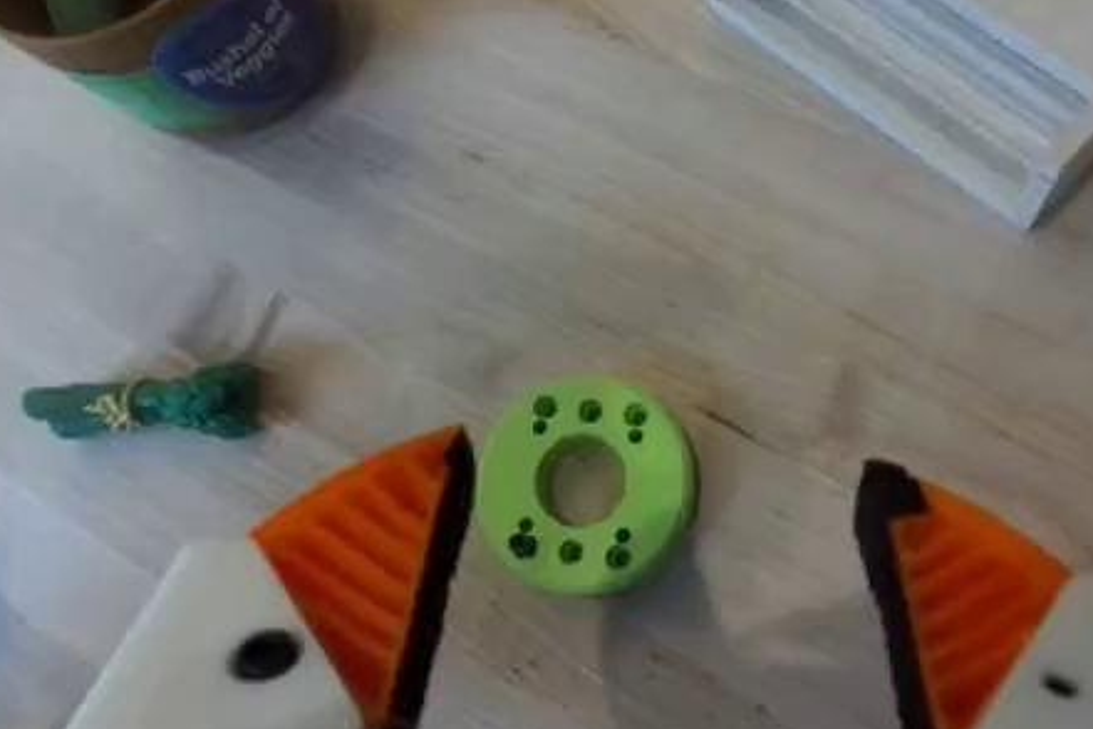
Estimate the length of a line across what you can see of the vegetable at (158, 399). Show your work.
Real size ≈ 10.3 cm
Edge pixels: (21, 399), (261, 399)
Size in the image = 261 - 21 = 240 px
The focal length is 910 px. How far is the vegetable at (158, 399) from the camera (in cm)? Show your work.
Depth = focal length · real size / size in the image = 910 · 10.3 / 240 = 39.1 cm
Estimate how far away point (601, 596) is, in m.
0.371
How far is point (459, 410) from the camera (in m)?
0.399
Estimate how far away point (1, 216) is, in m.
0.462
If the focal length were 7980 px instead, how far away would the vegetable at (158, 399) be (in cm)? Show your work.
Depth = focal length · real size / size in the image = 7980 · 10.3 / 240 = 342.5 cm
